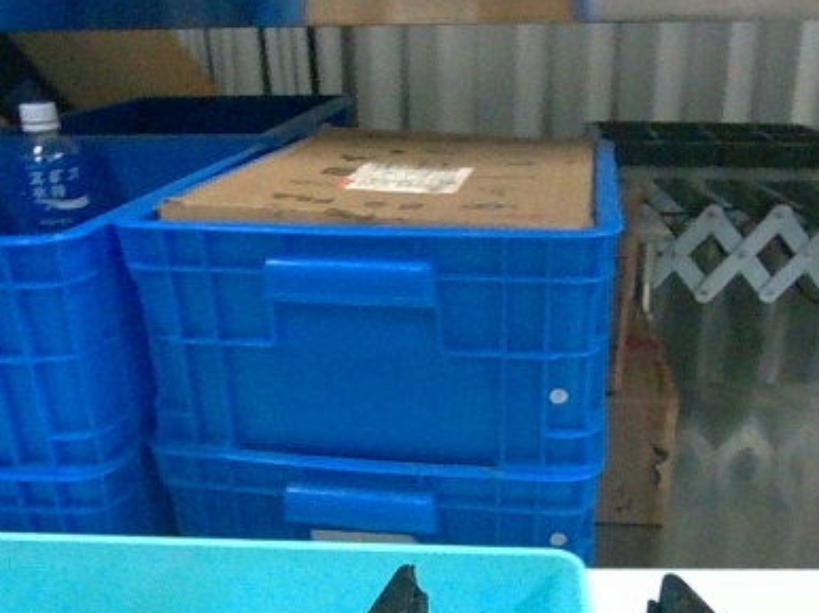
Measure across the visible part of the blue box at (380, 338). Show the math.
Actual size ≈ 30.3 cm
Edge pixels: (158, 371), (610, 305)
Size in pixels = √((610 − 158)² + (371 − 305)²) = 457 px
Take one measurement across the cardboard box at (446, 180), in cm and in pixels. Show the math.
Actual size ≈ 28.2 cm
Edge pixels: (226, 174), (593, 184)
Size in pixels = √((593 − 226)² + (184 − 174)²) = 367 px
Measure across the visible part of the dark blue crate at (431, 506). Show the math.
Actual size ≈ 30.1 cm
Edge pixels: (168, 490), (593, 516)
Size in pixels = √((593 − 168)² + (516 − 490)²) = 426 px
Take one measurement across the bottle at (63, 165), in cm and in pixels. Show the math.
Actual size ≈ 7.5 cm
Edge pixels: (20, 168), (94, 164)
Size in pixels = √((94 − 20)² + (168 − 164)²) = 74 px
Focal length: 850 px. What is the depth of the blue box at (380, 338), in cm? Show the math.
Depth = focal length × actual size ÷ size in pixels = 850 × 30.3 ÷ 457 = 56.4 cm
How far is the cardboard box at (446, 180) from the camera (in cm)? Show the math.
Depth = focal length × actual size ÷ size in pixels = 850 × 28.2 ÷ 367 = 65.3 cm
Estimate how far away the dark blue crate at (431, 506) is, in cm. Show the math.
Depth = focal length × actual size ÷ size in pixels = 850 × 30.1 ÷ 426 = 60.1 cm
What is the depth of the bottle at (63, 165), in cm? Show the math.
Depth = focal length × actual size ÷ size in pixels = 850 × 7.5 ÷ 74 = 86.1 cm
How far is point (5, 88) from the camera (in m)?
1.333
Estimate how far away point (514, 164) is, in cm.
74.2
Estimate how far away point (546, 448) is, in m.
0.558
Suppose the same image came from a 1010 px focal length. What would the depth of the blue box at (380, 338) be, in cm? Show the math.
Depth = focal length × actual size ÷ size in pixels = 1010 × 30.3 ÷ 457 = 67.0 cm
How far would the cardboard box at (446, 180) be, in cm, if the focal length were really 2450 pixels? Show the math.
Depth = focal length × actual size ÷ size in pixels = 2450 × 28.2 ÷ 367 = 188.3 cm
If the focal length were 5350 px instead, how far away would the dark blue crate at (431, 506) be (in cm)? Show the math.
Depth = focal length × actual size ÷ size in pixels = 5350 × 30.1 ÷ 426 = 378.0 cm
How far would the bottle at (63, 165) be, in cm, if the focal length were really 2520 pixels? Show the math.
Depth = focal length × actual size ÷ size in pixels = 2520 × 7.5 ÷ 74 = 255.4 cm
